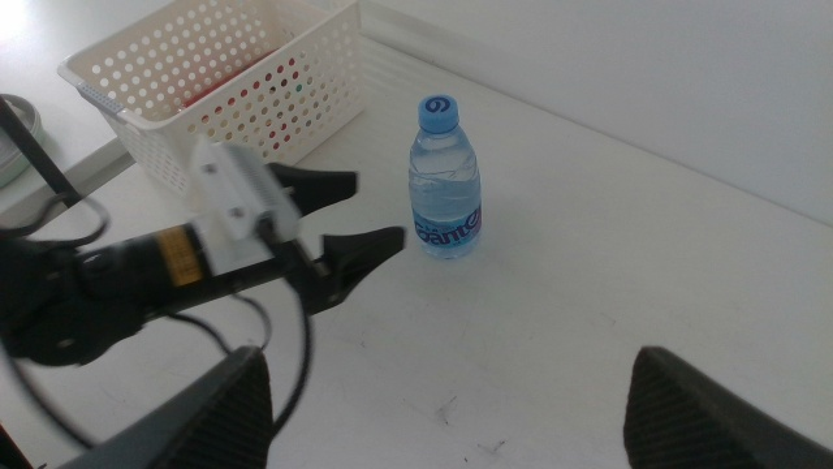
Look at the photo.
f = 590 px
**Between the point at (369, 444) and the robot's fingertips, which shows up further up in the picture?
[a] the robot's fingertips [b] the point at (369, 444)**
[a]

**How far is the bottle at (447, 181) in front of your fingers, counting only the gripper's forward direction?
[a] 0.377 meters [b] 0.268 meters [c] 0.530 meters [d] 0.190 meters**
[a]

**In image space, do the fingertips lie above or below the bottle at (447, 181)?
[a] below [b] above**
[a]

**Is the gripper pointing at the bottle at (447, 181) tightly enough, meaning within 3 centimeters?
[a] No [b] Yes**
[a]

